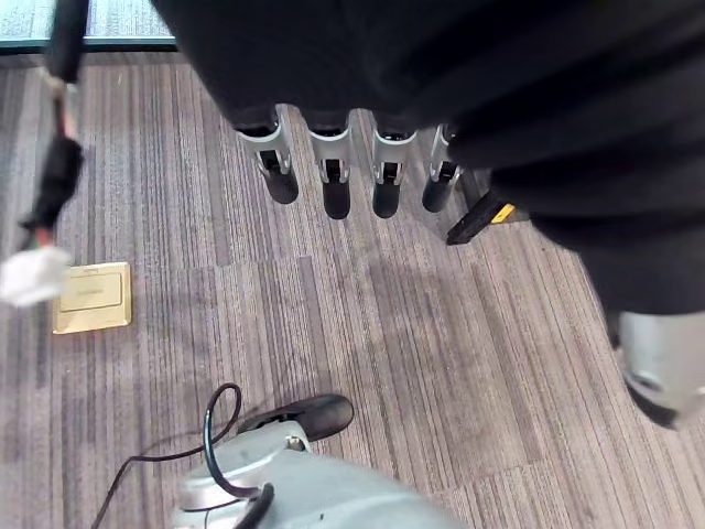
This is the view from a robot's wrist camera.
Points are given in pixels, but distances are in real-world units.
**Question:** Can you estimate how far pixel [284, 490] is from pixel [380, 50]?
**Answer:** My estimate is 20.6 cm.

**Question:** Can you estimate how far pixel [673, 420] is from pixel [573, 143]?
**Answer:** My estimate is 9.7 cm.

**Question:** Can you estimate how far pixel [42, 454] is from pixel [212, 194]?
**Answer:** My estimate is 48.0 cm.

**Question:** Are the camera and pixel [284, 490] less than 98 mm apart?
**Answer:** No.

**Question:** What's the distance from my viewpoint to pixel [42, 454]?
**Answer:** Somewhere near 49.4 cm.

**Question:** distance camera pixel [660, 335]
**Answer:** Depth: 8.9 cm.

